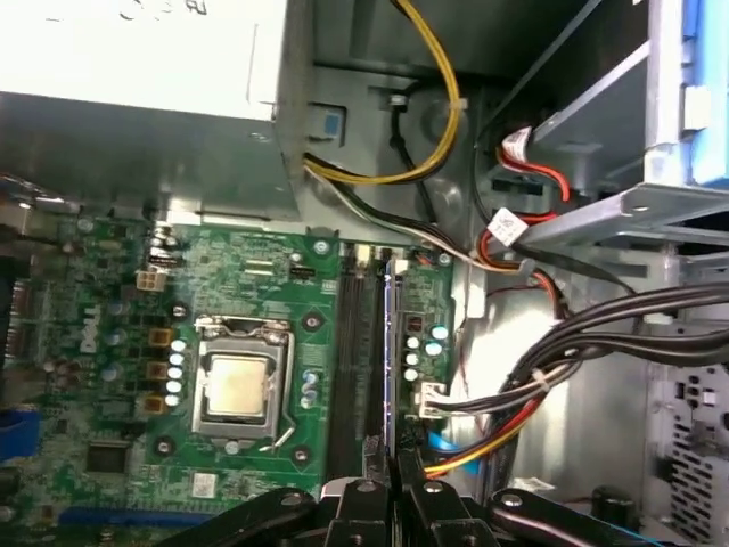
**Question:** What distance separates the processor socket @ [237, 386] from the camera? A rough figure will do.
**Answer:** 10 inches

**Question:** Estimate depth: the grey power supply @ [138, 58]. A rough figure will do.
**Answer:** 5 inches

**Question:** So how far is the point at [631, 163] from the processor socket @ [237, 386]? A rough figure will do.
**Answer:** 9 inches

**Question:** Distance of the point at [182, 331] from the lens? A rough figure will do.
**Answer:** 10 inches

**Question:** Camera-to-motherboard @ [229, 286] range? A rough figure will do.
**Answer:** 10 inches

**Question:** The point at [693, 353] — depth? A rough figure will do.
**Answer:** 7 inches

